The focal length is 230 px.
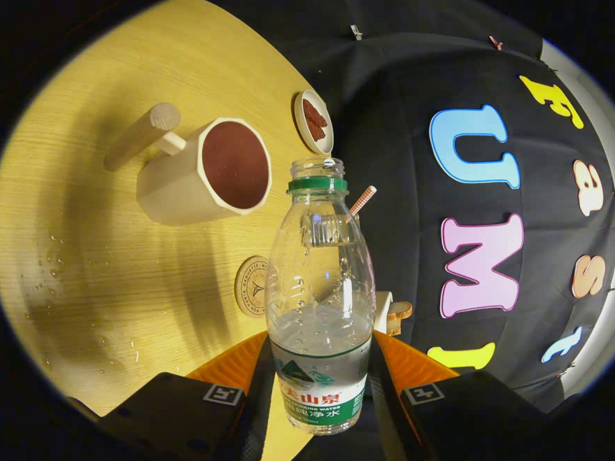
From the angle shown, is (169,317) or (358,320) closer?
(358,320)

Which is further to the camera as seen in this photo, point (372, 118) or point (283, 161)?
point (372, 118)

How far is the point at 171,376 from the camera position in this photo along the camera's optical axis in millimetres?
64

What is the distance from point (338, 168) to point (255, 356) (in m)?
0.122

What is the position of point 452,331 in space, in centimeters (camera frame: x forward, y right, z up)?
(55.6, 45.7, -36.7)

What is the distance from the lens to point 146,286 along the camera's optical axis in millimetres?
163

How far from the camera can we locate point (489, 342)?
1.635 feet

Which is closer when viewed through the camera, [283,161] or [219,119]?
[219,119]

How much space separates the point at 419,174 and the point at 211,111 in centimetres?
56.3

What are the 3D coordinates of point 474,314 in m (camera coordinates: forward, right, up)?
(0.528, 0.514, -0.297)

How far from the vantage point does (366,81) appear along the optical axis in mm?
636

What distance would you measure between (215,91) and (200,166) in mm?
246

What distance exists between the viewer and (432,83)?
0.537 meters

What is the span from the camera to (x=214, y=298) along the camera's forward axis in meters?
0.227

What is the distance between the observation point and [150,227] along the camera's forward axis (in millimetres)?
180

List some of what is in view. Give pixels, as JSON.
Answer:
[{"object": "light wood-grain table", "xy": [101, 258]}]

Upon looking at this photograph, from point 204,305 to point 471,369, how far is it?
905mm

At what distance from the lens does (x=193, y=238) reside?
0.731 ft
